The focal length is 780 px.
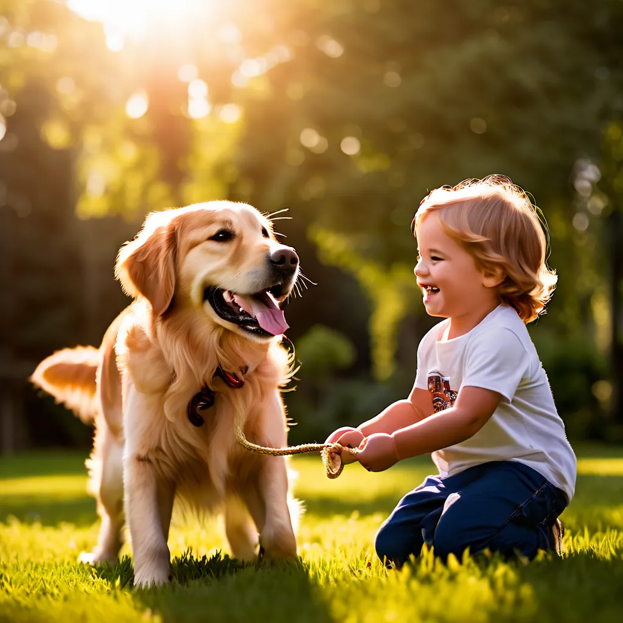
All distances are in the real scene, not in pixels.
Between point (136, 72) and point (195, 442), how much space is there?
59.8 ft

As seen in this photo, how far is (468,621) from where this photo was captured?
1.86 m

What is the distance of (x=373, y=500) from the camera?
662 cm

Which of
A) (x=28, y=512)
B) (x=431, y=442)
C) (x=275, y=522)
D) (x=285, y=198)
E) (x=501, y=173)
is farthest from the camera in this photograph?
(x=285, y=198)

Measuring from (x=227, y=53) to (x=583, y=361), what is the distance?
10409 mm

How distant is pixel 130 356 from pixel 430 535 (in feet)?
4.78

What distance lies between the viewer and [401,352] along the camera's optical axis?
80.0 feet

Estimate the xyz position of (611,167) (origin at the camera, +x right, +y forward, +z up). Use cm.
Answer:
(733, 1905, 353)

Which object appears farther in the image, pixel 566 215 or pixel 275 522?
pixel 566 215

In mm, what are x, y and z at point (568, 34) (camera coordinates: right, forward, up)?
(5016, 15227, 5408)

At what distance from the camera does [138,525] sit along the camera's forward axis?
10.3 feet

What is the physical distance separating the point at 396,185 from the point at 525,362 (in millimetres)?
12602

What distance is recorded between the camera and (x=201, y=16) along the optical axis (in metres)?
17.4

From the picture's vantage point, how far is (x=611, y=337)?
18.6 meters

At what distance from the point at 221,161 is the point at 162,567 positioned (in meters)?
16.7

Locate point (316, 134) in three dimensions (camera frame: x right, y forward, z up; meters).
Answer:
(0.10, 15.66, 3.56)

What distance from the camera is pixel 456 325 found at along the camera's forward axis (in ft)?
9.52

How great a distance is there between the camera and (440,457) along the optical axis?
3.03 meters

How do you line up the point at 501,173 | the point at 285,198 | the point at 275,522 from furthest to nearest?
1. the point at 285,198
2. the point at 501,173
3. the point at 275,522

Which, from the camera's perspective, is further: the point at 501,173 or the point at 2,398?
the point at 2,398

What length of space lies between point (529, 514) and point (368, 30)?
13808 millimetres

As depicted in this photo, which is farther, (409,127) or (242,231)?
(409,127)

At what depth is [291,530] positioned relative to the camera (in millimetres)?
3172
